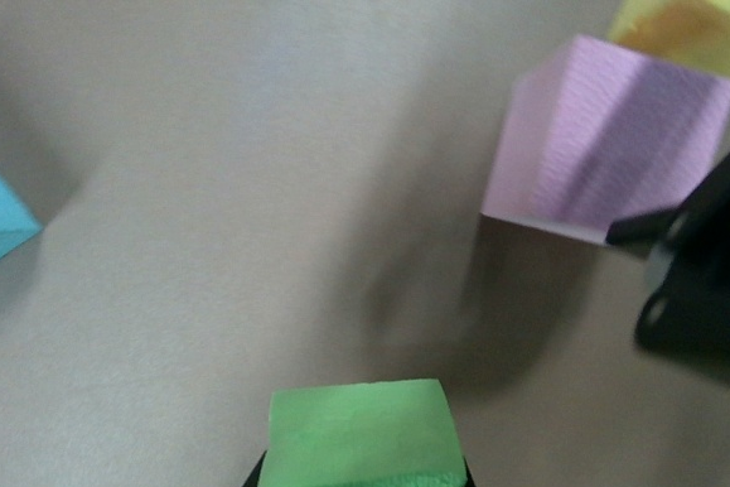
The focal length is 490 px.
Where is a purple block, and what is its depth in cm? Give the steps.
Position in the image: (613, 131)
Opposite edges: (581, 239), (637, 53)
Size in the image = √((637 − 581)² + (239 − 53)²) = 194 px
Physical size ≈ 6.1 cm
Distance = focal length × physical size ÷ size in the image = 490 × 6.1 ÷ 194 = 15.4 cm
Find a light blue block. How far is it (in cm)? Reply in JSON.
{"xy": [10, 223], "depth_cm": 19.7}
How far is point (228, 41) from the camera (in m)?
0.204
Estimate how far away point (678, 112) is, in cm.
16.1
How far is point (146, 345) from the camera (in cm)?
22.8
